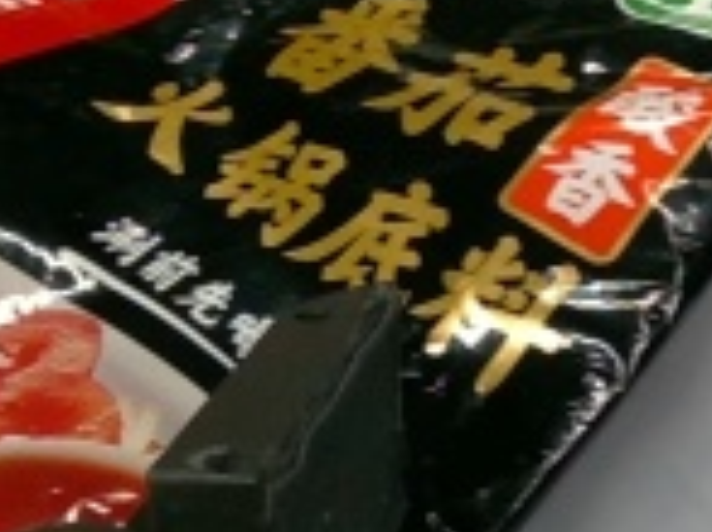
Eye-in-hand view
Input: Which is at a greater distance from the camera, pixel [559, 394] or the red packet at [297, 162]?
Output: The red packet at [297, 162] is further away.
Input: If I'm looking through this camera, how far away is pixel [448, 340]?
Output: That's 12.3 cm.
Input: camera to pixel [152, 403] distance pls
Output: Roughly 12.4 cm from the viewpoint.
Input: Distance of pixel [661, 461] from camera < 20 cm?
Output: yes
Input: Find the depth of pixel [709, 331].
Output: 14.4 cm from the camera.
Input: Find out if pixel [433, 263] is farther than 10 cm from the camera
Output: yes
